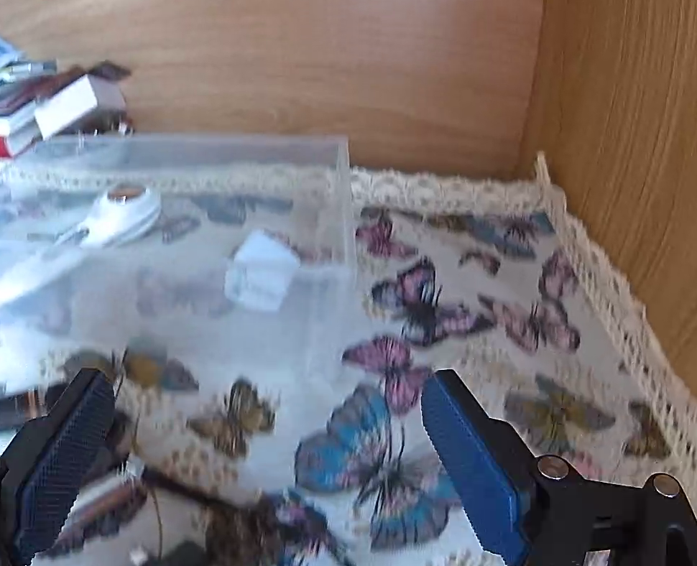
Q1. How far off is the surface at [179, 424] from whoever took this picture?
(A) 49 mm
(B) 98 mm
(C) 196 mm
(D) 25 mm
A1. (C)

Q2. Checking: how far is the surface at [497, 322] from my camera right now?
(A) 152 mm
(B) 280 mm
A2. (B)

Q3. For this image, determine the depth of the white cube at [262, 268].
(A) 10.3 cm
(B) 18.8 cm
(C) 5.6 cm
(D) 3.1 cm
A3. (B)

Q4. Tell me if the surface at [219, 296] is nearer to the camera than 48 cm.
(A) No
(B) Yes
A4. (B)

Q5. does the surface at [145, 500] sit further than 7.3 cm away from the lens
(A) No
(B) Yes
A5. (B)

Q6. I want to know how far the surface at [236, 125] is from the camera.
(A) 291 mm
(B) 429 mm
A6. (B)

